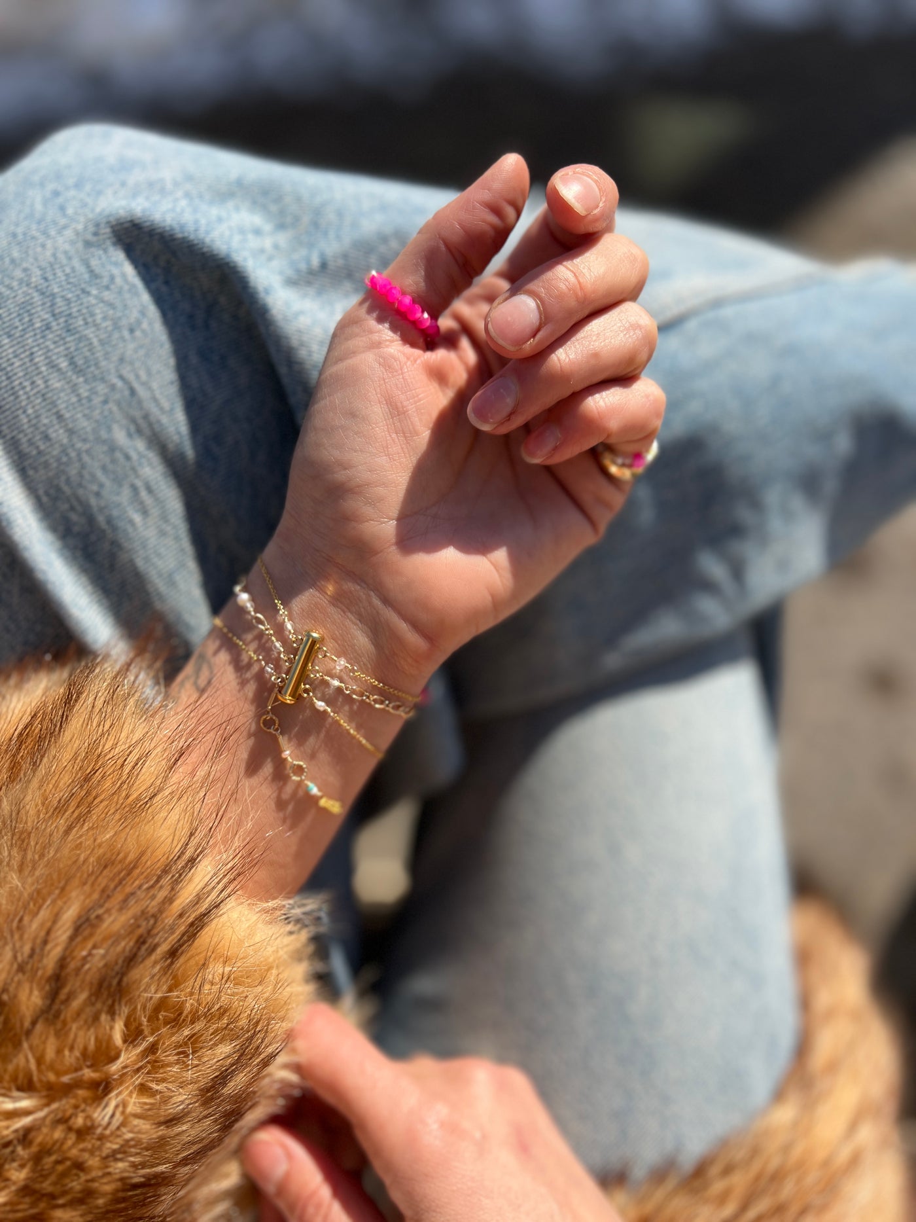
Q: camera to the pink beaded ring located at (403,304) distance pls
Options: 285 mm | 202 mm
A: 285 mm
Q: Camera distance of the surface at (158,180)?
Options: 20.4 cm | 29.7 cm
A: 29.7 cm
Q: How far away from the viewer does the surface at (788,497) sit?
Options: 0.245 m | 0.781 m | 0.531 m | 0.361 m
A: 0.361 m
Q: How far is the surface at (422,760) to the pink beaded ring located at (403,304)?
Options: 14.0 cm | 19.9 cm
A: 14.0 cm
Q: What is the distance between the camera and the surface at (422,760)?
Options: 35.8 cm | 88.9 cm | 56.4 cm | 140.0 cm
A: 35.8 cm
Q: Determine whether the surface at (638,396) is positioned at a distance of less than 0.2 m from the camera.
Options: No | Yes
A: No
